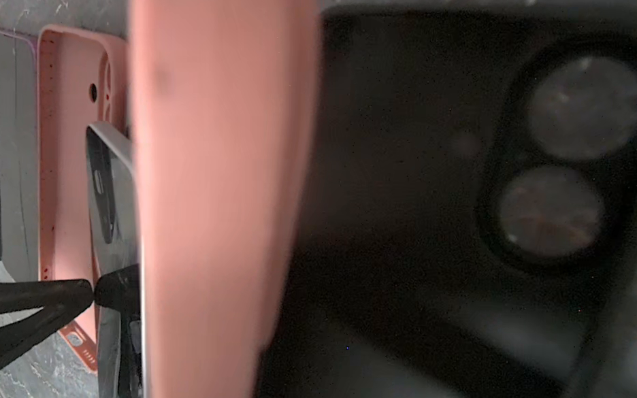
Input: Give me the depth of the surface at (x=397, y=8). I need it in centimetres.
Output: 11.3 centimetres.
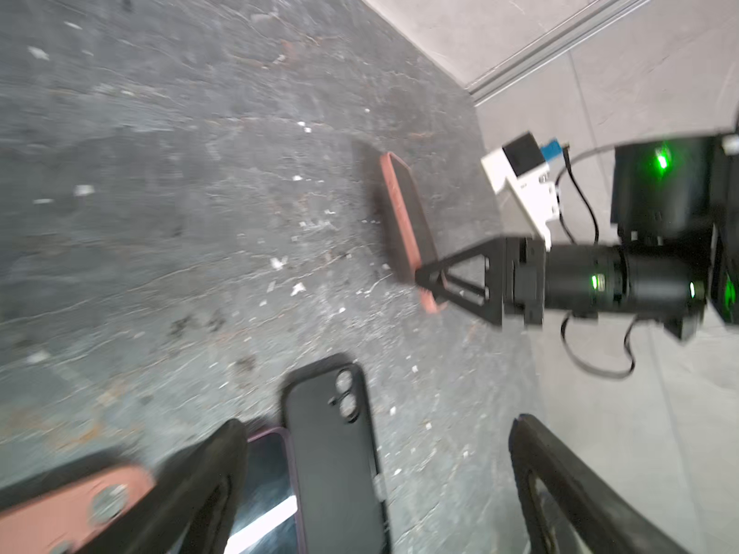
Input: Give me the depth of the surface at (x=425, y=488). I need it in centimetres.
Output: 30.3 centimetres.
